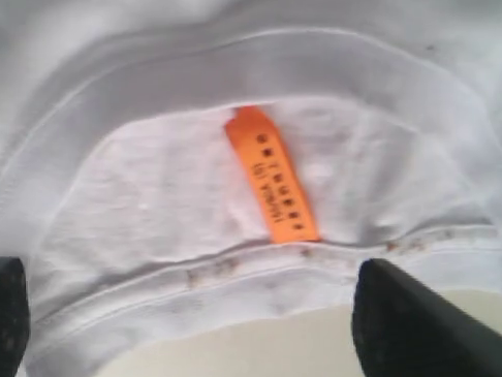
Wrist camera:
**Question:** Mirror this picture across its horizontal midline: is the cloth at x=57, y=72 now right or left of centre?
**Answer:** Left

**Question:** On a centred gripper, which side is a bumper pad against the cloth at x=57, y=72 least needed, left or right?
**Answer:** Right

